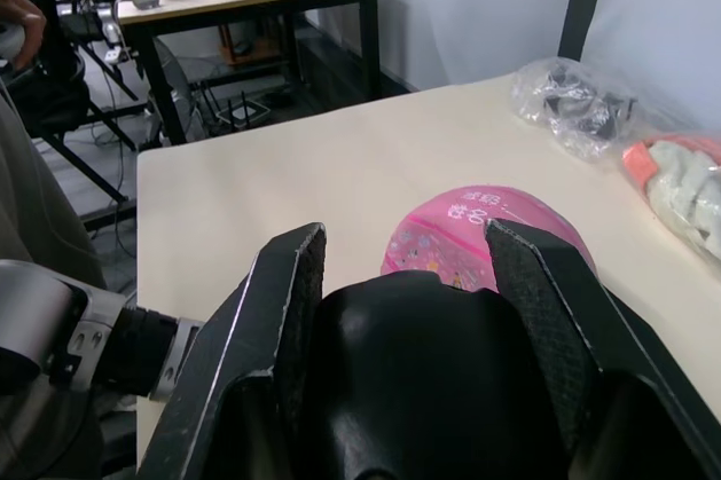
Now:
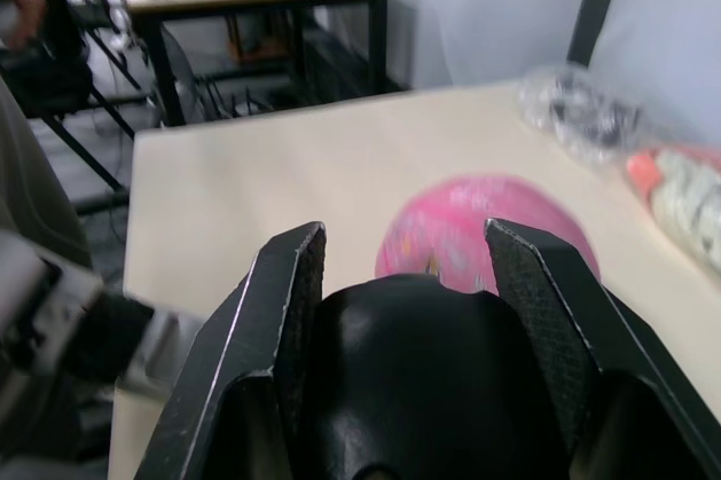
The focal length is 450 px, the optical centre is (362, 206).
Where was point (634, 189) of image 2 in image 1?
[630, 181]
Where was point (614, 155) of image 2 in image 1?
[610, 147]
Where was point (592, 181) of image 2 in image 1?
[588, 174]
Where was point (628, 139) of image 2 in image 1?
[623, 130]
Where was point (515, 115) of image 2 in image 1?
[510, 110]
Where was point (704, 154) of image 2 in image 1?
[697, 141]
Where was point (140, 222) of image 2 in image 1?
[149, 241]
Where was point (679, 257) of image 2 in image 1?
[677, 245]
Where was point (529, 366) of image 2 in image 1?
on the gripper
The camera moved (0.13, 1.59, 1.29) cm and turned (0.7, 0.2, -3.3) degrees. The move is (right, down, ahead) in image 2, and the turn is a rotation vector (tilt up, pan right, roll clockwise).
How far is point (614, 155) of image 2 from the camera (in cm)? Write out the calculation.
In image 1: (610, 147)
Lens distortion: small
With the camera's turn undone = (610, 147) rotated by (-0.7, -0.2, 3.3) degrees = (610, 167)
Disparity in y = 167 − 155 = 12 px
Pixels from centre = 167 − 206 = -39 px
Depth = (focal length × move down − pixels from centre × move ahead) / disparity = (450 × 1.59 − (-39) × 1.29) / 12 = (715.5 − (-50.31)) / 12 = 765.81 / 12 = 63.8 cm
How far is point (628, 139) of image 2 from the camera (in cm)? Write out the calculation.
In image 1: (623, 130)
Lens distortion: small
With the camera's turn undone = (623, 130) rotated by (-0.7, -0.2, 3.3) degrees = (624, 151)
Disparity in y = 151 − 139 = 12 px
Pixels from centre = 151 − 206 = -55 px
Depth = (focal length × move down − pixels from centre × move ahead) / disparity = (450 × 1.59 − (-55) × 1.29) / 12 = (715.5 − (-70.95)) / 12 = 786.45 / 12 = 65.5 cm
